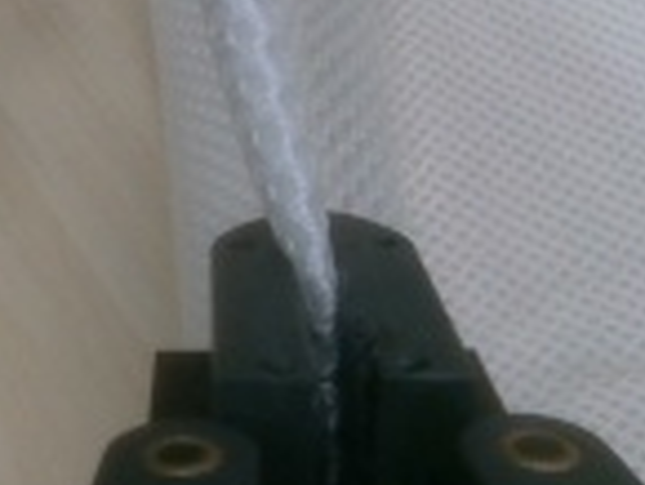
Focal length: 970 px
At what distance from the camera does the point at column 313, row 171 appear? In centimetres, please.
approx. 10.2 cm

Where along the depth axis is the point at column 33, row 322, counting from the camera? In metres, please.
approx. 0.217 m

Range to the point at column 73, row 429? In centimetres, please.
approx. 21.0 cm

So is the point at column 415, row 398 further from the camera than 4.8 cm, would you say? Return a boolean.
true

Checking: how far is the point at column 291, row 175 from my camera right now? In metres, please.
approx. 0.100 m

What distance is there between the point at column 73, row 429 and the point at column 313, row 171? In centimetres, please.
approx. 13.0 cm

